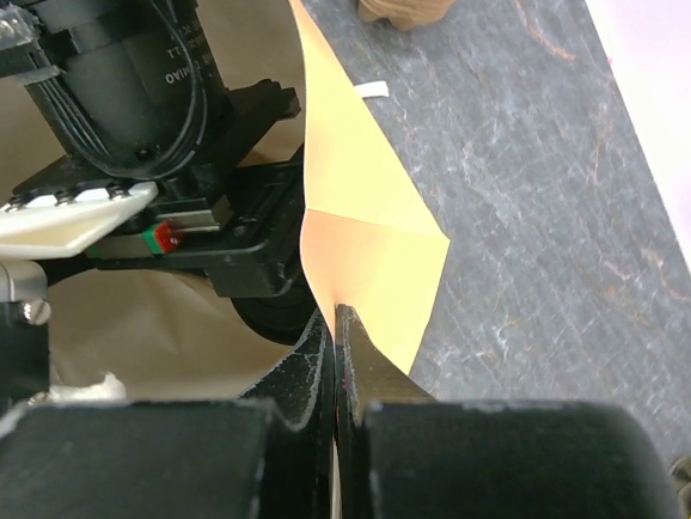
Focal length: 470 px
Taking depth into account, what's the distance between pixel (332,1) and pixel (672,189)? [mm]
~476 mm
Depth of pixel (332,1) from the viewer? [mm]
~482 mm
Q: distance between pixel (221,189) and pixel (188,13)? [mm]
~58 mm
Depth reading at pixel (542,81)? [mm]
~559 mm
